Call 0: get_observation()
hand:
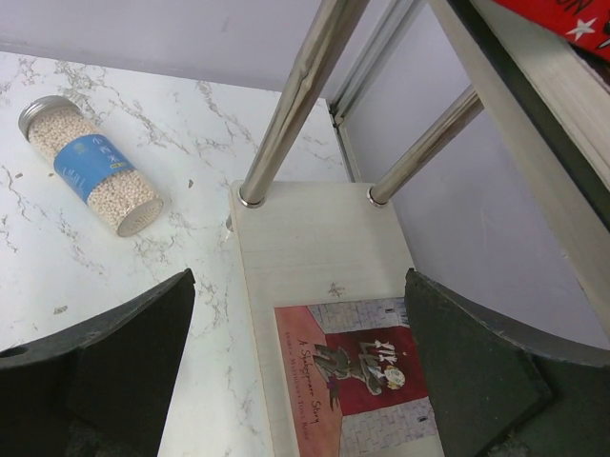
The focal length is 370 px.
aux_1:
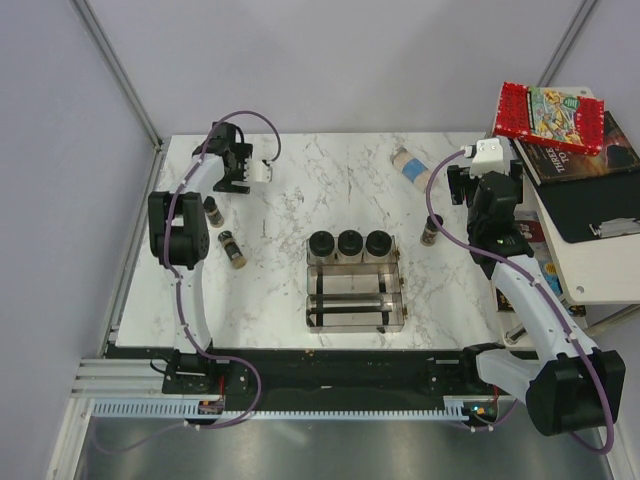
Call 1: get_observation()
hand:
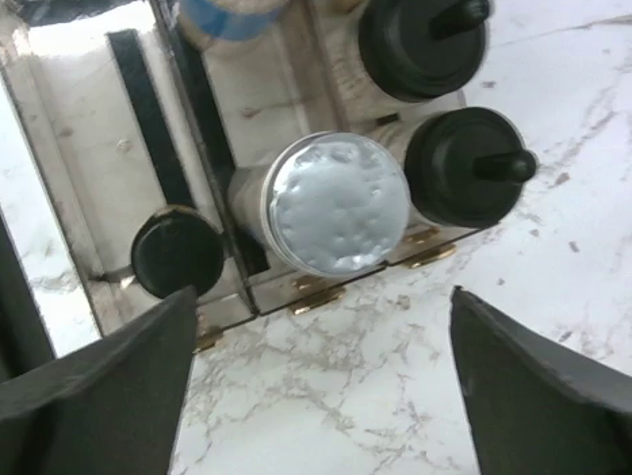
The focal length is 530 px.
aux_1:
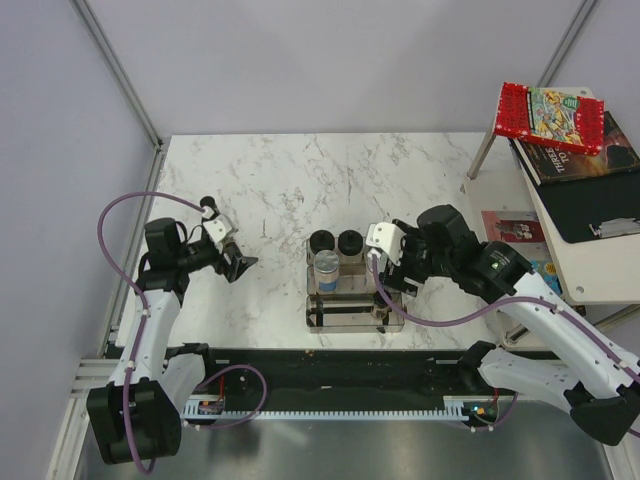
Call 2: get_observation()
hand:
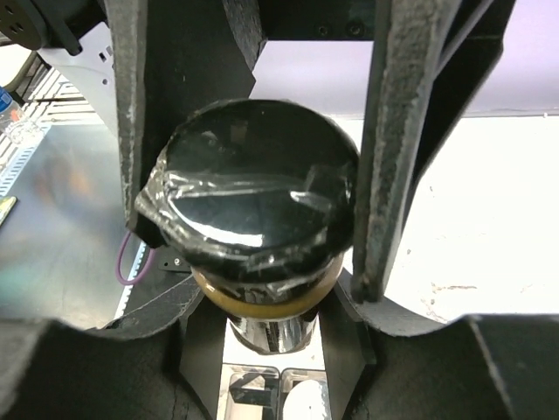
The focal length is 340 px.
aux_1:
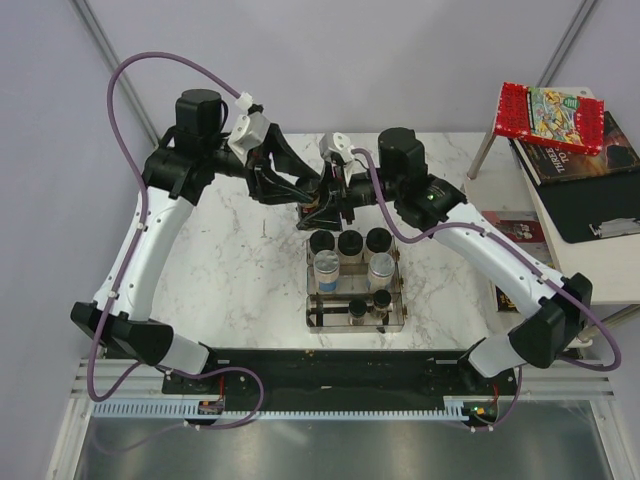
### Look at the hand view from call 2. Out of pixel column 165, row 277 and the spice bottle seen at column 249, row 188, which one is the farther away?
pixel column 165, row 277

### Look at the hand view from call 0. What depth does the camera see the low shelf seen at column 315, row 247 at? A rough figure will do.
39 cm

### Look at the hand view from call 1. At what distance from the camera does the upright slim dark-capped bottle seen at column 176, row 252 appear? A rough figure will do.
23 cm

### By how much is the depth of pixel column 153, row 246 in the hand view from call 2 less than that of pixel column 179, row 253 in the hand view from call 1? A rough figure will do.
16 cm

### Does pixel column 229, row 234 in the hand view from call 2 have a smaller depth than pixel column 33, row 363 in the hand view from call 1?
yes

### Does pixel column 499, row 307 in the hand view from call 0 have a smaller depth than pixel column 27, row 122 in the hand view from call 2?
yes

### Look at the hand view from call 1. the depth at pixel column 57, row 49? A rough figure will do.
31 cm

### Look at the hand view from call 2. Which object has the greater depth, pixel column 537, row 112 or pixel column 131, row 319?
pixel column 537, row 112

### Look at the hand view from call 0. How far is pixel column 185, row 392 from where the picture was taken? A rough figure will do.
34 cm

